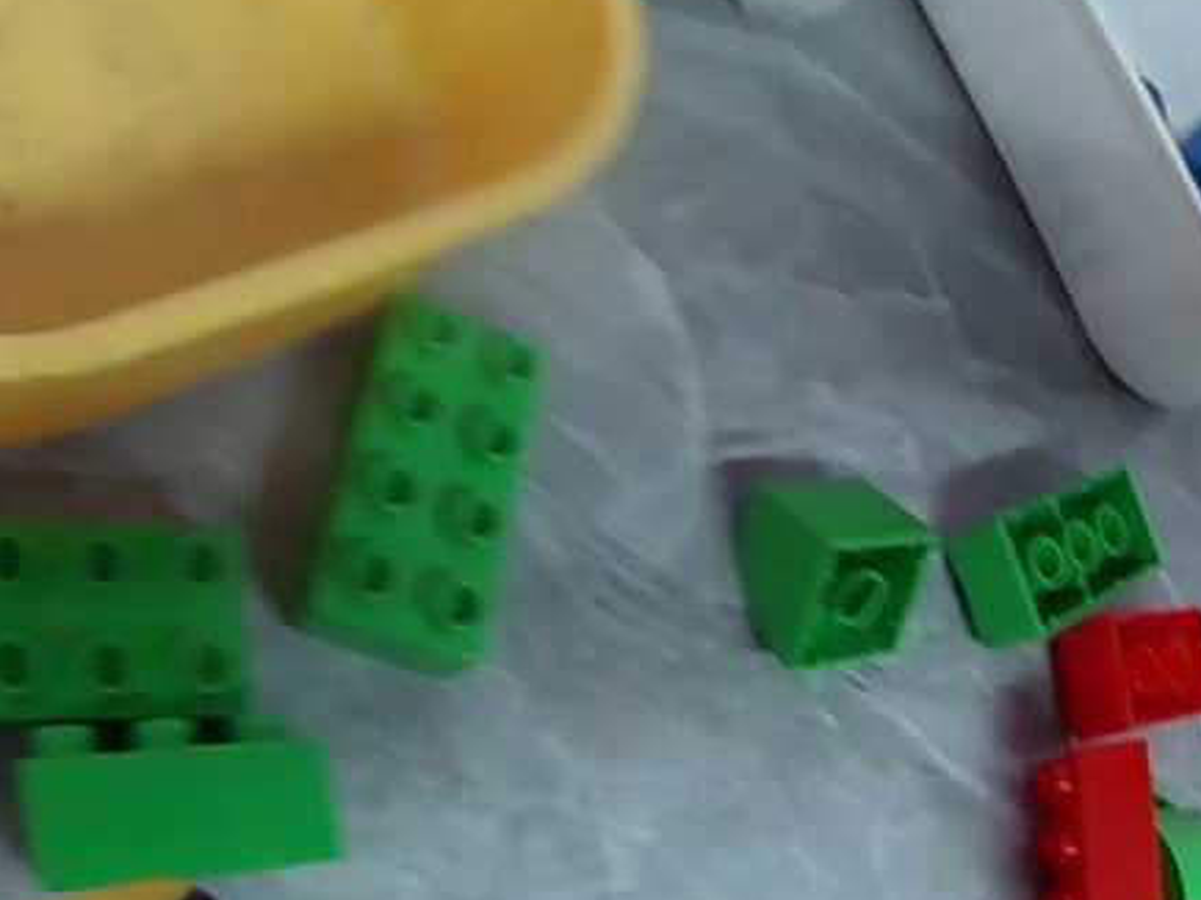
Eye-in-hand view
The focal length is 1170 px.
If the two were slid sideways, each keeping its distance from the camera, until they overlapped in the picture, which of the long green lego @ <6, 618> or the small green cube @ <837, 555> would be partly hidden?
the small green cube
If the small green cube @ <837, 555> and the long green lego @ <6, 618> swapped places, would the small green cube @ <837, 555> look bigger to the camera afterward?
yes
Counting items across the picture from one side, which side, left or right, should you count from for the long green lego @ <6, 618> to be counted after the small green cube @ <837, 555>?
right
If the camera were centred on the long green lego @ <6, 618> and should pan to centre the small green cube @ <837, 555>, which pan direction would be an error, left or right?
left
